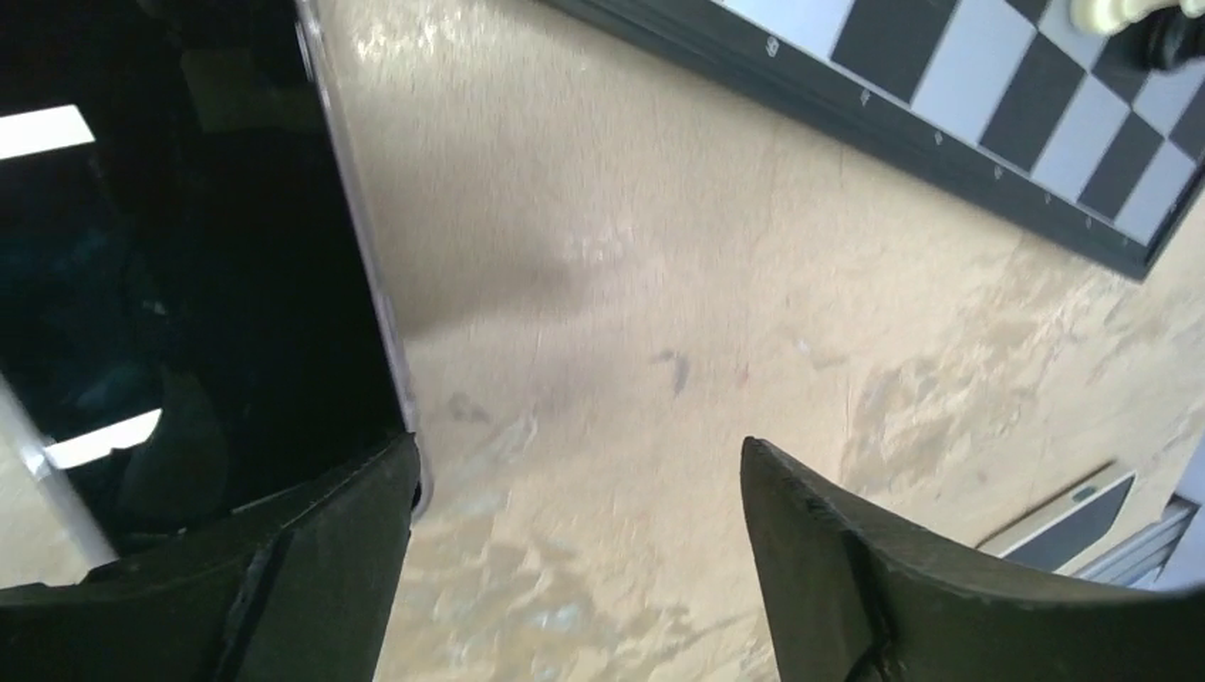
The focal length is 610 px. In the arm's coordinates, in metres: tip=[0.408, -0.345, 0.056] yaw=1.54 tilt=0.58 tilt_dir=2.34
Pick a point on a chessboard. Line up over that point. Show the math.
Chessboard: pixel (1015, 107)
Going straight down, the gripper lands at: (528, 377)
Error right in the picture ≈ 0.155 m
Error up in the picture ≈ 0.075 m
Picture right, in the arm's axes = (cos(yaw), sin(yaw)) = (cos(1.54), sin(1.54)) = (0.031, 1.000)
Picture up, in the arm's axes = (-sin(yaw), cos(yaw)) = (-1.000, 0.031)
Move = error right · picture right + error up · picture up = 0.155 · (0.031, 1.000) + 0.075 · (-1.000, 0.031) = (-0.070, 0.157) m
New position = tip + move = (0.408, -0.345) + (-0.070, 0.157) = (0.338, -0.188) m
Length of the move = √((-0.070)² + 0.157²) = 0.172 m
Lined up before moving (within 0.02 m)? 0.172 ≥ 0.02, so no
